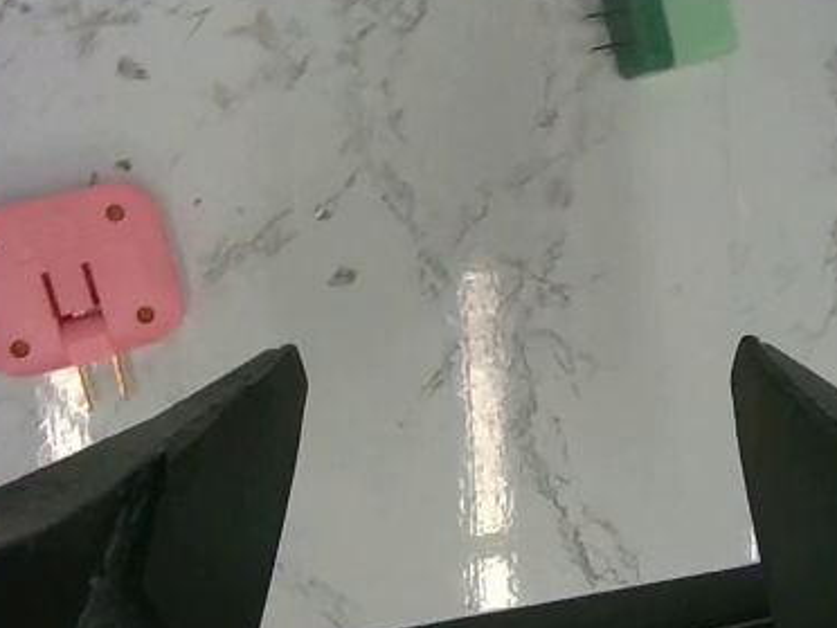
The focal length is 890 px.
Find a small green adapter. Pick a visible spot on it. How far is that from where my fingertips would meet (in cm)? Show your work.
Where the fingertips would meet: pixel (514, 370), depth ≈ 14.9 cm
Small green adapter: pixel (669, 14), depth ≈ 34.5 cm
Forward = object depth - fingertip depth = 34.5 - 14.9 = 19.6 cm
Right of the fingertips ≈ 5.9 cm
Down from the fingertips ≈ -11.4 cm
Distance = √(forward² + right² + down²) = √(19.6² + 5.9² + (-11.4)²) = 23.4 cm
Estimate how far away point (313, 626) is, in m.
0.333
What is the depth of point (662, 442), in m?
0.377
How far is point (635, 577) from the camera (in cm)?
37.5
